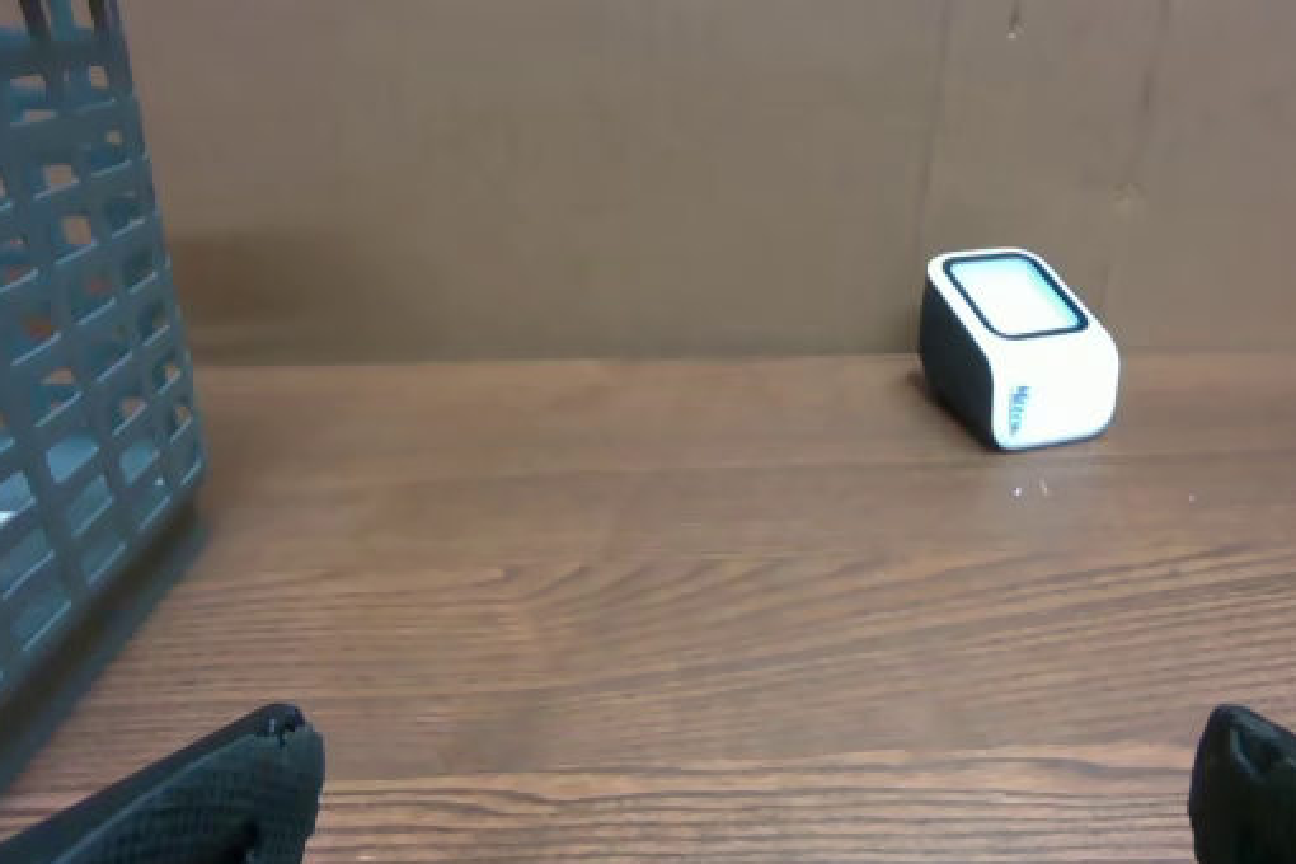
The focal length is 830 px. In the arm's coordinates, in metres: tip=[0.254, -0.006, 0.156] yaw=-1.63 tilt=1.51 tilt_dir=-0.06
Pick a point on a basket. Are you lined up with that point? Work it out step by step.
Basket: at (57, 382)
Where the gripper would land if lowered straight down: below the picture
Gap right in the picture ~ -0.245 m
Gap up in the picture ~ 0.200 m
Picture right, in the arm's axes = (cos(yaw), sin(yaw)) = (cos(-1.63), sin(-1.63)) = (-0.059, -0.998)
Picture up, in the arm's axes = (-sin(yaw), cos(yaw)) = (0.998, -0.059)
Move = gap right * picture right + gap up * picture up = -0.245 * (-0.059, -0.998) + 0.200 * (0.998, -0.059) = (0.214, 0.233) m
Goal = tip + move = (0.254, -0.006) + (0.214, 0.233) = (0.468, 0.227) m
Distance to move = sqrt(0.214**2 + 0.233**2) = 0.316 m
Lined up (within 0.02 m)? 0.316 >= 0.02, so no
